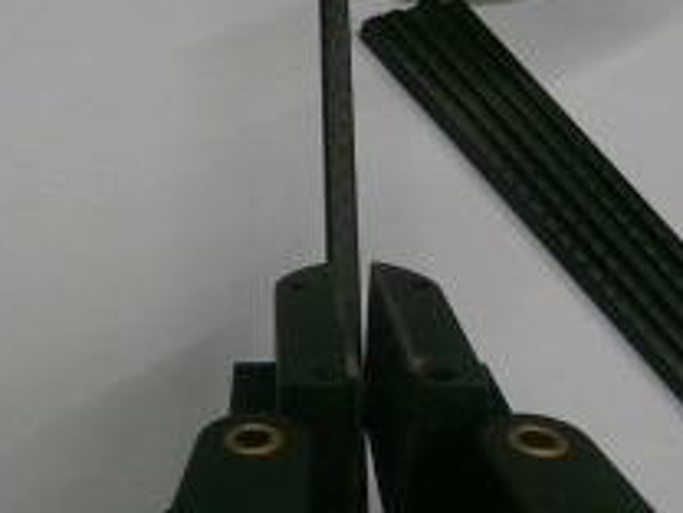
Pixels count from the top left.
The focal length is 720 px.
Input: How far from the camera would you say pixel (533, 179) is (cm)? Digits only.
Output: 17.3
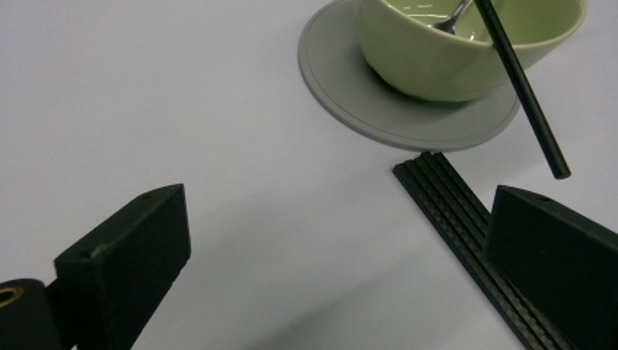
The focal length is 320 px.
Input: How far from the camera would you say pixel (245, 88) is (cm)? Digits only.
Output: 20.7
